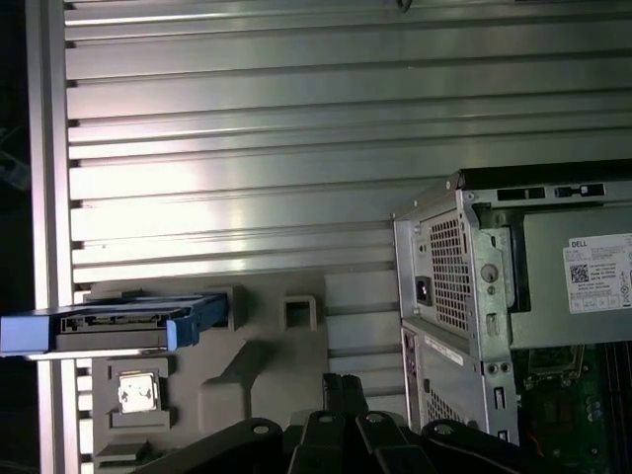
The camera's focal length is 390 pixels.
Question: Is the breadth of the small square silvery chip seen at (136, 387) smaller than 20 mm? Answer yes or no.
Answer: No.

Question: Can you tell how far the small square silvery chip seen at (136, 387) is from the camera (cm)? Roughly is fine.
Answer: From where the picture was taken, the small square silvery chip seen at (136, 387) is about 34 cm away.

